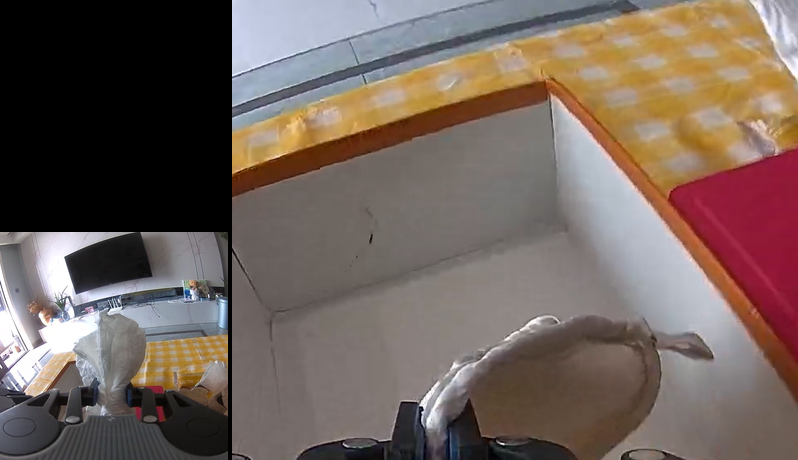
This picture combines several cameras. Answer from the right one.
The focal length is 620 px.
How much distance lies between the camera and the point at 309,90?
1386 mm

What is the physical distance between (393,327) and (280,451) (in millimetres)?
98

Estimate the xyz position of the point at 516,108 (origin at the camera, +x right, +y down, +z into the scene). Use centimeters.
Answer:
(0.1, -6.5, 32.6)

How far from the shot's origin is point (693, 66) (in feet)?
1.757

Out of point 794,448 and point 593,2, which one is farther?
point 593,2

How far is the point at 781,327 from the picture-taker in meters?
0.192

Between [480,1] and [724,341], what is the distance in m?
1.588

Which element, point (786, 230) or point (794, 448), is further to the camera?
point (786, 230)

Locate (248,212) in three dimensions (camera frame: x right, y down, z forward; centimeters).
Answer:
(-14.0, -1.0, 30.3)

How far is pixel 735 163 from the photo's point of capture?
0.425 meters

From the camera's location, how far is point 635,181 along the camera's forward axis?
26.0 cm

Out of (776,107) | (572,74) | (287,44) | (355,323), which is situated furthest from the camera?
(287,44)

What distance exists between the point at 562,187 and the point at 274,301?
184 mm

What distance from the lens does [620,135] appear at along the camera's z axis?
1.502 feet

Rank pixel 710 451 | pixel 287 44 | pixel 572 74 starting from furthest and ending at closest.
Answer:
pixel 287 44
pixel 572 74
pixel 710 451

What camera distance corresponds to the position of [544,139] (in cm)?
34.5

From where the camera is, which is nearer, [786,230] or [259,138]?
[786,230]

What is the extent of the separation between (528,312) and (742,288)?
0.506 feet

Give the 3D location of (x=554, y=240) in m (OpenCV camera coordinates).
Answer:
(0.024, 0.006, 0.380)

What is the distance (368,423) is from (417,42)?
52.92 inches

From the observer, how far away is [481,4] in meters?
1.635

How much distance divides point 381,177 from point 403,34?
1.337 meters

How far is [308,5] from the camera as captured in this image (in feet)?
4.801
